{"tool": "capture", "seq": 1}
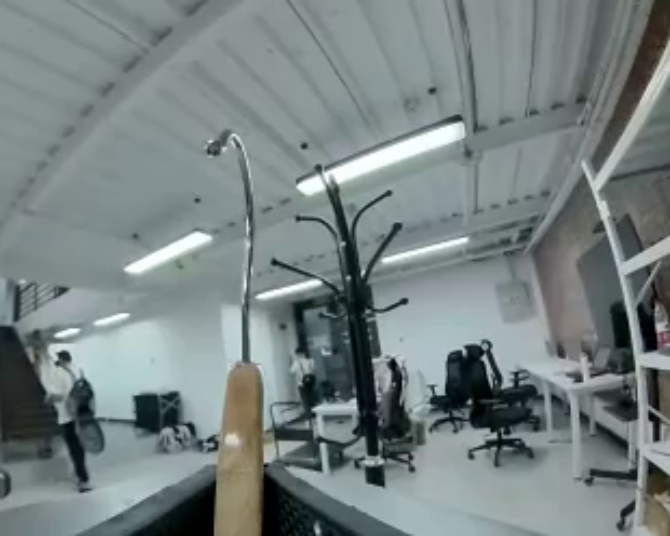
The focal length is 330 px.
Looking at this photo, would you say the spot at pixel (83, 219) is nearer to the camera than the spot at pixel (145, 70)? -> No
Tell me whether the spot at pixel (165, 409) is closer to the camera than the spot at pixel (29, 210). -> No
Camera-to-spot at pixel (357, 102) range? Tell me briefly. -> 2.26 meters, roughly.
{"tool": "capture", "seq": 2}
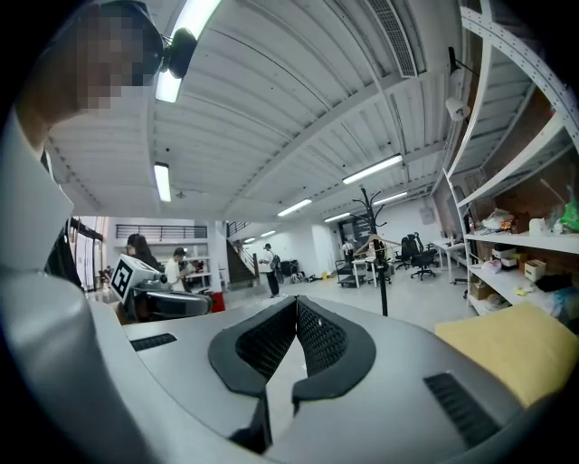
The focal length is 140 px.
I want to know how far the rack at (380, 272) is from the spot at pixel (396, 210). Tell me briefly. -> roughly 5.49 meters
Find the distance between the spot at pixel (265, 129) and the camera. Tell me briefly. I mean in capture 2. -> Depth: 1.63 meters.
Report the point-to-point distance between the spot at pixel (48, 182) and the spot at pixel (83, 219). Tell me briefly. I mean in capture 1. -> ~1.04 meters
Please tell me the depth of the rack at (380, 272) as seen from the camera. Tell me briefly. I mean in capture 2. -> I'd estimate 1.13 meters.
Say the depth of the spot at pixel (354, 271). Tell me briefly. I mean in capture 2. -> Around 3.57 meters.
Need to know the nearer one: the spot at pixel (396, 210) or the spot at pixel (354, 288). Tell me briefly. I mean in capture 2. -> The spot at pixel (354, 288) is closer.
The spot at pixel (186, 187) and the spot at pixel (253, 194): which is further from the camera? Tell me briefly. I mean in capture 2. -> That's the spot at pixel (253, 194).
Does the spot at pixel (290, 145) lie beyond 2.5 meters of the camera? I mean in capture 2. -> No
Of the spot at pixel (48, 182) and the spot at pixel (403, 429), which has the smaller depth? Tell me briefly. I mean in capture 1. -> The spot at pixel (48, 182), it seems.
